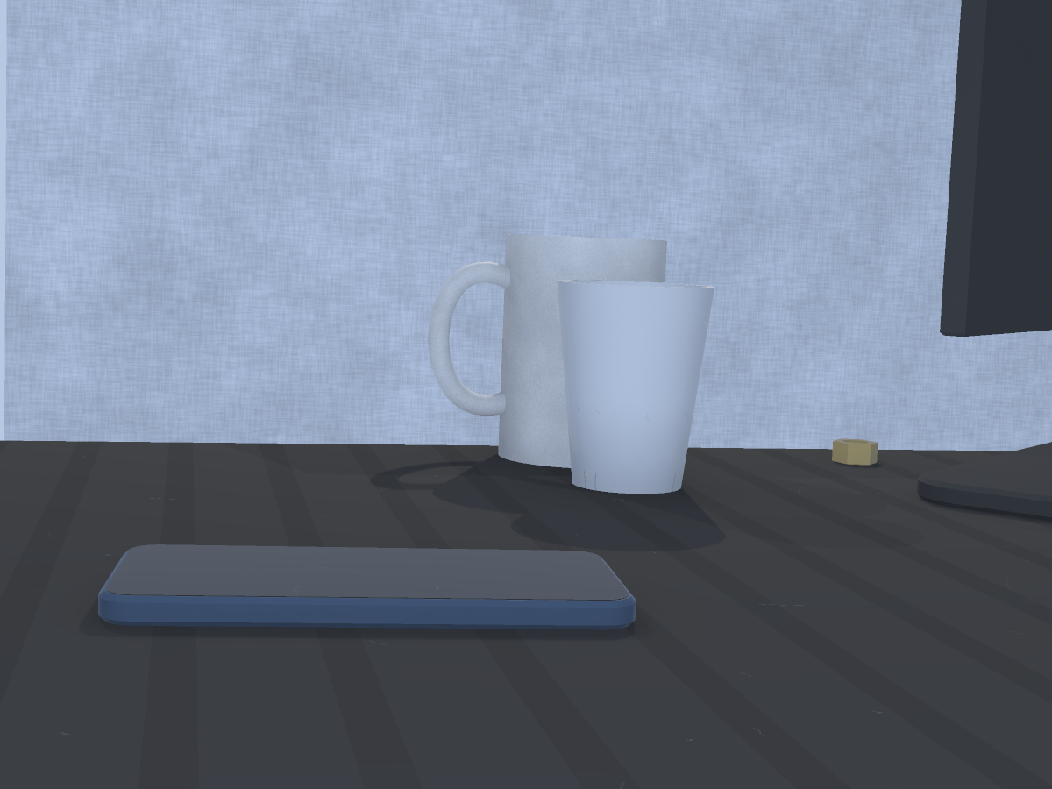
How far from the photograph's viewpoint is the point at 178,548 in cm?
47.9

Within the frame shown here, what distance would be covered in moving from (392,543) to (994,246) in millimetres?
219

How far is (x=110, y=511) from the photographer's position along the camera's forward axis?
1.899 feet

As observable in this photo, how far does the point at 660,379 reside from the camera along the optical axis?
656 millimetres

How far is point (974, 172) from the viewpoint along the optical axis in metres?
0.477

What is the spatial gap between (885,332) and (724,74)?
9.04 inches

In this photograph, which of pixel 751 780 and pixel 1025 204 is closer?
pixel 751 780

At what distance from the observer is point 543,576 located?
1.508 ft

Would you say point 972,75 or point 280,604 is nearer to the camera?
point 280,604

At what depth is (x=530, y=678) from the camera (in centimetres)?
38.4

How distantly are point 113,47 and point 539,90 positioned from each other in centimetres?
29.2

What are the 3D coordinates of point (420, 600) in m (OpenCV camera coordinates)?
(-0.028, 0.055, 0.426)

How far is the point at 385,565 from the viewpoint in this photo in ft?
1.527

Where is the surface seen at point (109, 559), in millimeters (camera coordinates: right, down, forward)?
(-130, 52, 498)

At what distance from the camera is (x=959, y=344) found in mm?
1213

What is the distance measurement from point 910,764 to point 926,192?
92.0 centimetres

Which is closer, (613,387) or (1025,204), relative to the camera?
(1025,204)

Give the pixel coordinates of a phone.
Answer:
[364,588]
